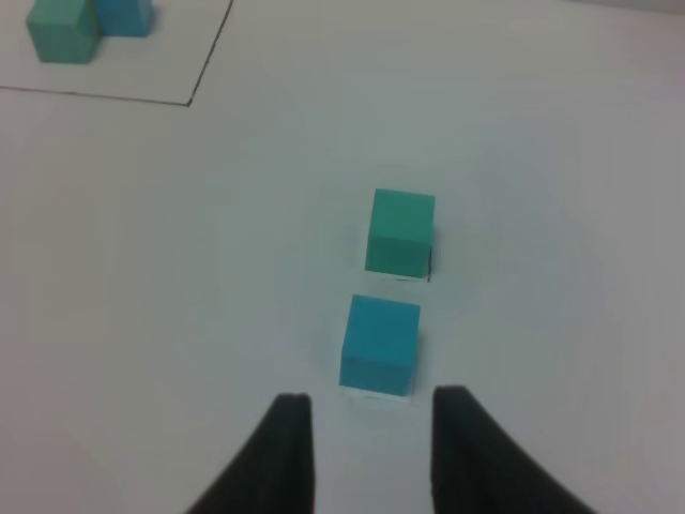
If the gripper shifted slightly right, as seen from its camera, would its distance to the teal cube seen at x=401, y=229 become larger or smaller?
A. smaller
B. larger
A. smaller
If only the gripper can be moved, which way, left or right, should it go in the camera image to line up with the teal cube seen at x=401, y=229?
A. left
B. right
B. right
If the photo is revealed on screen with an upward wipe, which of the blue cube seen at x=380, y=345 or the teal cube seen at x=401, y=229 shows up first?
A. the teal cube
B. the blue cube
B. the blue cube
